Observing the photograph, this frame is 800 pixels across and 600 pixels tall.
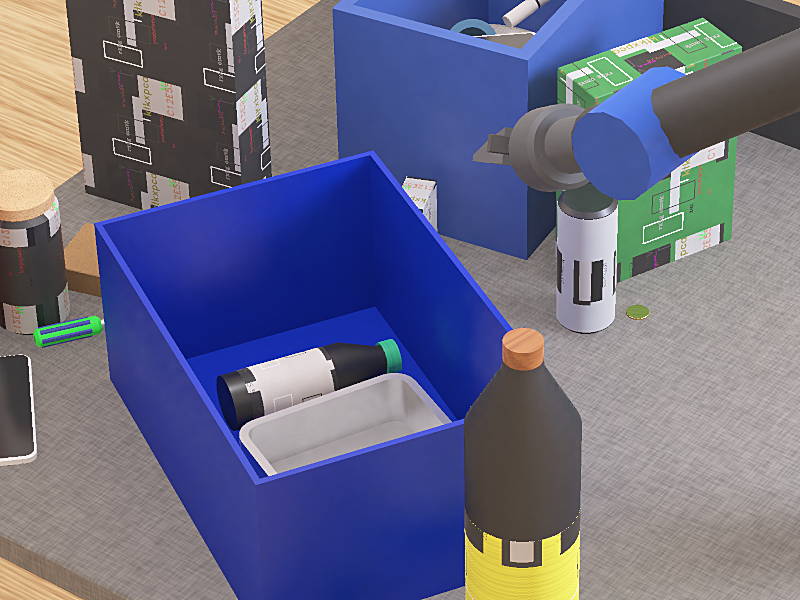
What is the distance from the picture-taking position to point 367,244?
103.37 inches

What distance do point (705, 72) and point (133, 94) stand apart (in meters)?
0.738

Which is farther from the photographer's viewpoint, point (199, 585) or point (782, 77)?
point (199, 585)

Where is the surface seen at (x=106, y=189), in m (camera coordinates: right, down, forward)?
(-0.283, -0.107, 2.814)

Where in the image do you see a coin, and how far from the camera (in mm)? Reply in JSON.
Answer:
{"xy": [637, 312], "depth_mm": 2656}

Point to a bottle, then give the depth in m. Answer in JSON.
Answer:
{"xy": [301, 378], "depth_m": 2.518}

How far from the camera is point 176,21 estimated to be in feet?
8.689

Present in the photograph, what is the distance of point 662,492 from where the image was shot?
245.8cm

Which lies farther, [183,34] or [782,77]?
[183,34]

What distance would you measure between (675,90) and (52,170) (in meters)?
2.158

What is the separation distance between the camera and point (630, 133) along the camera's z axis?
2158 millimetres

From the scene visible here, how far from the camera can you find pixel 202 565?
2.397 meters

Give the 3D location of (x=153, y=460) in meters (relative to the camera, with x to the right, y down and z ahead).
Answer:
(-0.212, 0.138, 2.506)

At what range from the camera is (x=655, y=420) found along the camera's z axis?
253.5cm

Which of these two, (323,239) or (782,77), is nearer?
(782,77)

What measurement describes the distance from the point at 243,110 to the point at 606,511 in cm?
53.3

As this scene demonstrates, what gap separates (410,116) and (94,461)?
1.491 feet

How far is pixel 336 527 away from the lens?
2275 millimetres

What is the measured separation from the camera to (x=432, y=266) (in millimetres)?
2492
